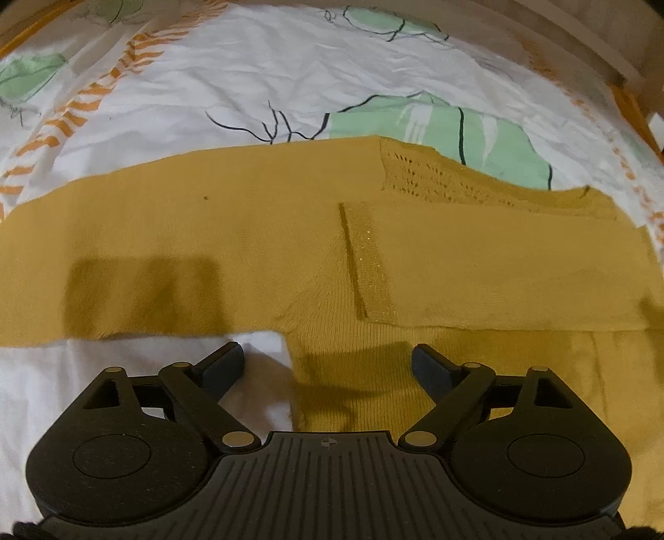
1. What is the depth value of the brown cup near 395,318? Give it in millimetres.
There isn't a brown cup in this view.
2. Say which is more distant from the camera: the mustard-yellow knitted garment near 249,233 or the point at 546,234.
the point at 546,234
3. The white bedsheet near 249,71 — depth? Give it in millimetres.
279 mm
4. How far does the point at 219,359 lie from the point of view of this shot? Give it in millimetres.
107 mm
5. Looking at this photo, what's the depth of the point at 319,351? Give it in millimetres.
135 mm
